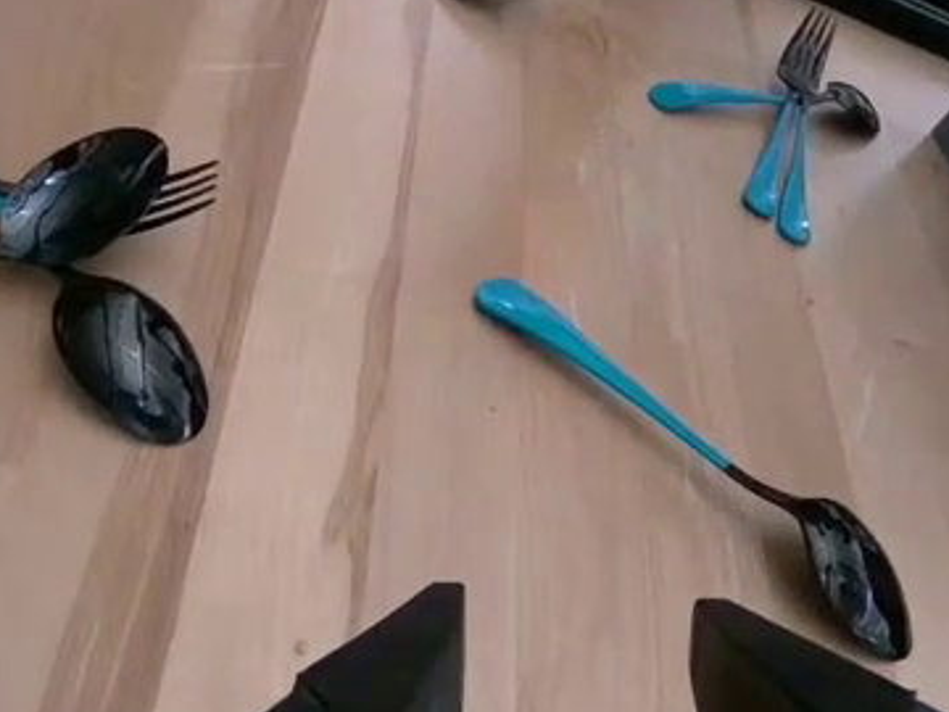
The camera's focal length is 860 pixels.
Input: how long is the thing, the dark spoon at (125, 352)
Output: approx. 0.055 m
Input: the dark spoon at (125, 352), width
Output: approx. 0.032 m
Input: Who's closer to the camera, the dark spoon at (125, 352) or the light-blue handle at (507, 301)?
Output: the dark spoon
